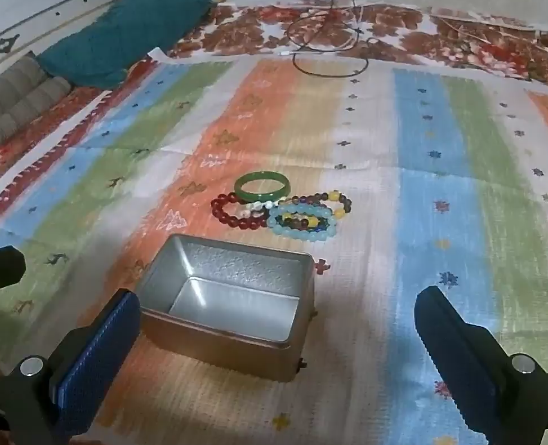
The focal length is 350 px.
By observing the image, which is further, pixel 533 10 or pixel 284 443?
pixel 533 10

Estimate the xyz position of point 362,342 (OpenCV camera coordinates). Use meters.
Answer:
(0.079, 0.109, 0.292)

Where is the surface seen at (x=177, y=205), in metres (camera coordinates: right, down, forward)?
(-0.127, -0.022, 0.445)

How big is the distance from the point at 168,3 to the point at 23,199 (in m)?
0.79

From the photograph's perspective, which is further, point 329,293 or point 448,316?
point 329,293

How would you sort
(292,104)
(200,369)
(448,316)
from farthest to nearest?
1. (292,104)
2. (200,369)
3. (448,316)

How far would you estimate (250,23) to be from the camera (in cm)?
94.0

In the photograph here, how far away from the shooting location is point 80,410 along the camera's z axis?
69 millimetres

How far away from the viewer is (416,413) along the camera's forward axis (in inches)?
9.33

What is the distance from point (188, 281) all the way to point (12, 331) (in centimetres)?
23.4

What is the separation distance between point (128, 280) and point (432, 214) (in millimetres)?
366

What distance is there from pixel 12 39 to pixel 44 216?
0.77 m

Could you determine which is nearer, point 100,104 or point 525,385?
point 525,385

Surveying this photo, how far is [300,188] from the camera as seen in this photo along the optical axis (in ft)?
1.49

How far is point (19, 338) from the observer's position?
0.991 ft

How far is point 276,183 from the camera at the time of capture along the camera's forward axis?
462 millimetres

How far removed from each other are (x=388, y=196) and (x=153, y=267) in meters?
0.29

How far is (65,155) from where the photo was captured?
22.61 inches

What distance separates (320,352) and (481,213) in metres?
0.27

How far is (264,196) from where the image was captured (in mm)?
445

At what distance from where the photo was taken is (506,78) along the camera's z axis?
66.5 centimetres

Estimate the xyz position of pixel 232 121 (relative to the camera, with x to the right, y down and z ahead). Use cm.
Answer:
(-7.2, -17.4, 58.4)

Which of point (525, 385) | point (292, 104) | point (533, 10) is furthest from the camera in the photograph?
point (533, 10)
